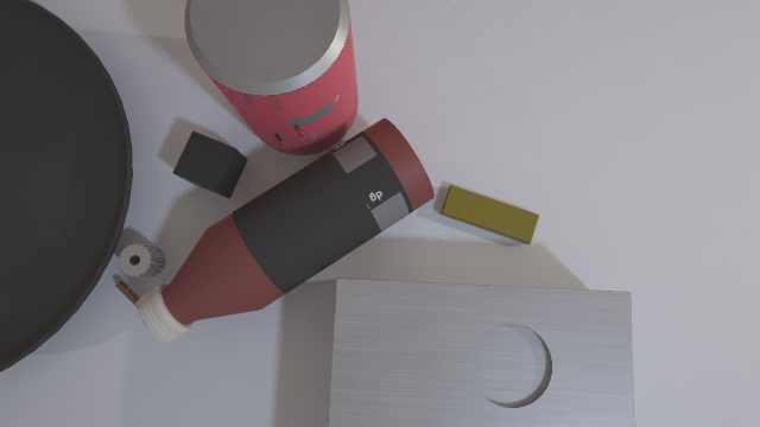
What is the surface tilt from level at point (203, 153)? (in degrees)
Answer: 0
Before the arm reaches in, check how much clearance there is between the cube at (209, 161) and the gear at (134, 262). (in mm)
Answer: 46
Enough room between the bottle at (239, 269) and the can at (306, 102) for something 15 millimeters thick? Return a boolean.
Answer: false
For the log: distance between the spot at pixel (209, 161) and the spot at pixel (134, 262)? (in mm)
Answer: 77
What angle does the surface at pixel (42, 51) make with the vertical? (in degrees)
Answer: 75
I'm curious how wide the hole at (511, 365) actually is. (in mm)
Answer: 43
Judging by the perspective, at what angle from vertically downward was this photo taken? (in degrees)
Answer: 8
